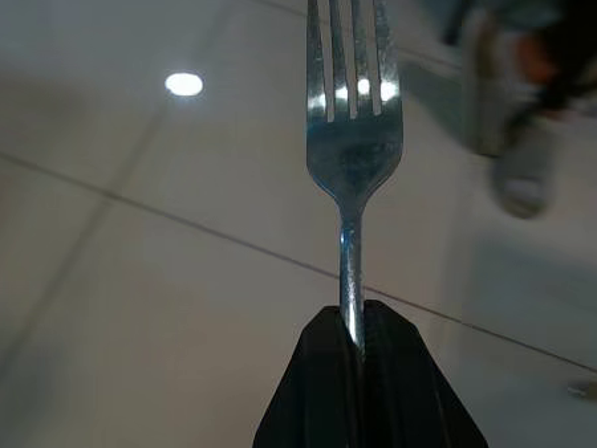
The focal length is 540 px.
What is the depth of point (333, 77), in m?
0.133
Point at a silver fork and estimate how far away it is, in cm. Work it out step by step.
Position in the image: (352, 150)
Opposite edges: (307, 159), (398, 159)
Span in pixels = 398 − 307 = 91 px
True span ≈ 2.1 cm
Distance from the camera = focal length × true span / span in pixels = 540 × 2.1 / 91 = 12.5 cm
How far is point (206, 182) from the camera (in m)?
0.918
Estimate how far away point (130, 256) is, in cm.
84.9
